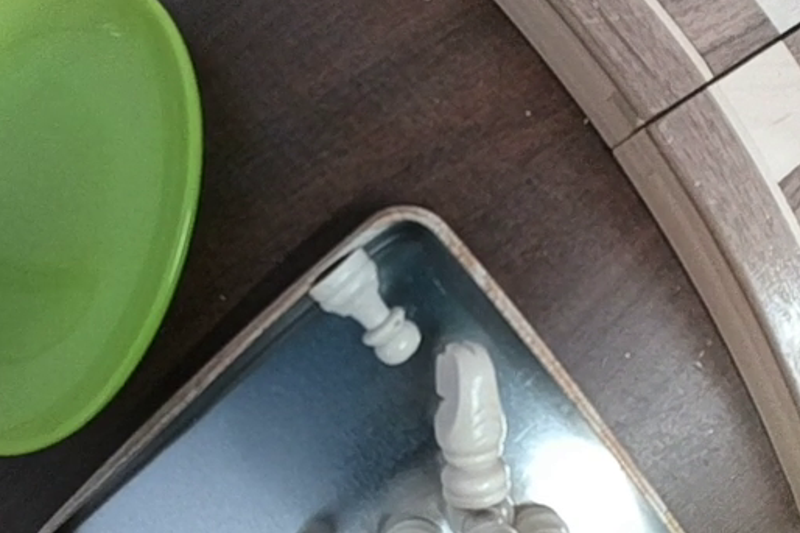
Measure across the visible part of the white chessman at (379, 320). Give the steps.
Physical span ≈ 2.8 cm
Edges: (333, 268), (410, 355)
Span in the image = sqrt((410 - 333)^2 + (355 - 268)^2) = 116 px
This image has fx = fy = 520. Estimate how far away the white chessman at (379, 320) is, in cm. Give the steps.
Depth = focal length * physical span / span in the image = 520 * 2.8 / 116 = 12.6 cm
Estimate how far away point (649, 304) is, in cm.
13.0
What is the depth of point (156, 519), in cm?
13.6
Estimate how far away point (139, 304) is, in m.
0.116
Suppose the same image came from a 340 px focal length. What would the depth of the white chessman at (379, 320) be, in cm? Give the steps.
Depth = focal length * physical span / span in the image = 340 * 2.8 / 116 = 8.2 cm
